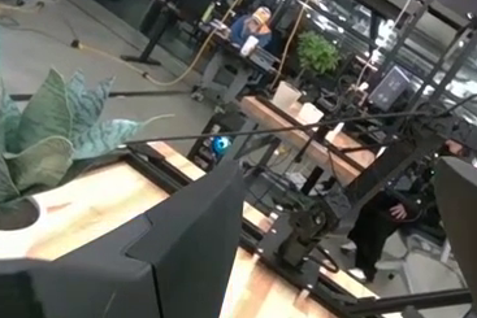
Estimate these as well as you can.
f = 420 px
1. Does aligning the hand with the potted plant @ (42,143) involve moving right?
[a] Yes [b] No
b
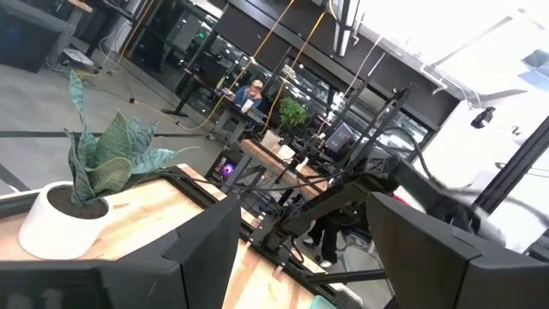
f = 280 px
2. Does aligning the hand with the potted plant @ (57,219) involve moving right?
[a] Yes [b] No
b
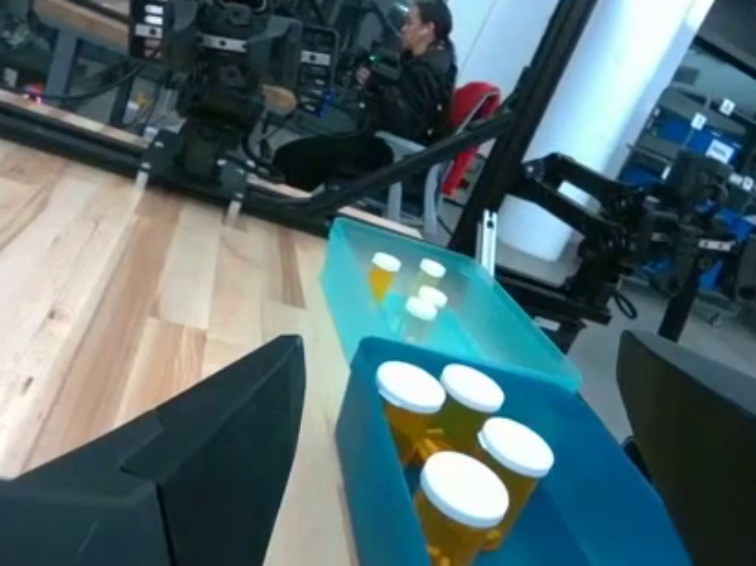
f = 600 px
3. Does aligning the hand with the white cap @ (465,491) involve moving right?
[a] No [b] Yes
b
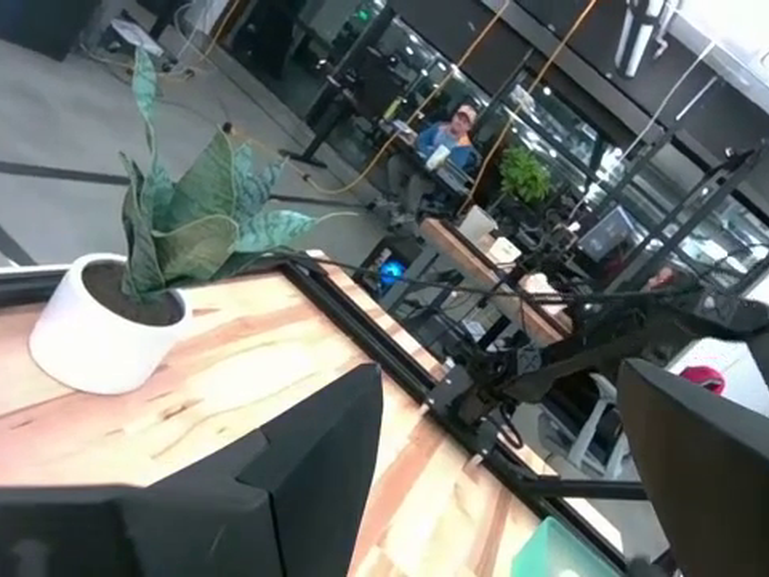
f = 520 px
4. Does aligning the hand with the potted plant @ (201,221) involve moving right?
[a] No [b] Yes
a
